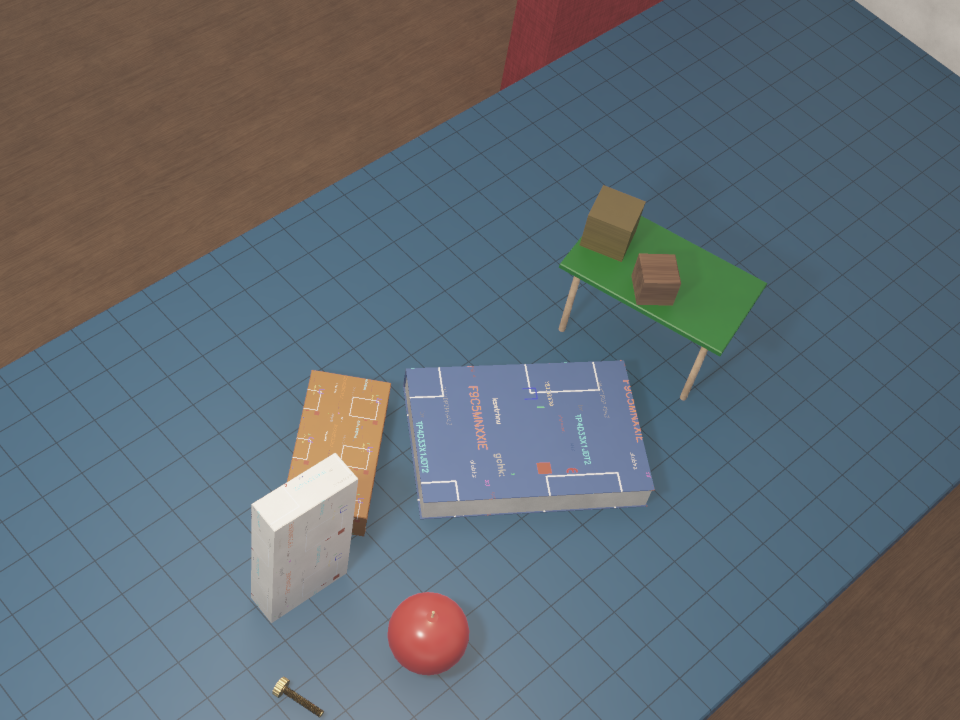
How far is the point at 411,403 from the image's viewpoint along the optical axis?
4.957ft

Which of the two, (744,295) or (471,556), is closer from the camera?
(471,556)

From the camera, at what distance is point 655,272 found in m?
1.503

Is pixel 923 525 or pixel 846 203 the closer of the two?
pixel 846 203

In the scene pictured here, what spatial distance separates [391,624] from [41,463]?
403 millimetres

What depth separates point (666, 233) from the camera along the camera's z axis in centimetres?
159.2

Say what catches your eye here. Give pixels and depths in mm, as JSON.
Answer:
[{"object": "bolt", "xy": [294, 696], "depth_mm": 1330}, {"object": "box", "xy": [302, 536], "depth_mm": 1284}]

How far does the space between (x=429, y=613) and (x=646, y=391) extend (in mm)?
411

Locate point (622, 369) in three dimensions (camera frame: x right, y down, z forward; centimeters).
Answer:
(15.7, 1.0, 157.4)

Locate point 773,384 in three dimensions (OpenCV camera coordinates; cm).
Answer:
(33.5, 2.8, 163.4)

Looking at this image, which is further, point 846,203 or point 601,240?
point 846,203

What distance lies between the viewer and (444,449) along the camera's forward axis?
148.3 cm

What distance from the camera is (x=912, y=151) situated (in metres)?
1.892

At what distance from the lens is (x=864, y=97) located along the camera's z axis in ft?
6.373

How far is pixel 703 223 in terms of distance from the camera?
69.54 inches

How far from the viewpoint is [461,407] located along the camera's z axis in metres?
1.516

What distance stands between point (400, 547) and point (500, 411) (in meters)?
0.184

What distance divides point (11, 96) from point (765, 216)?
1514 mm
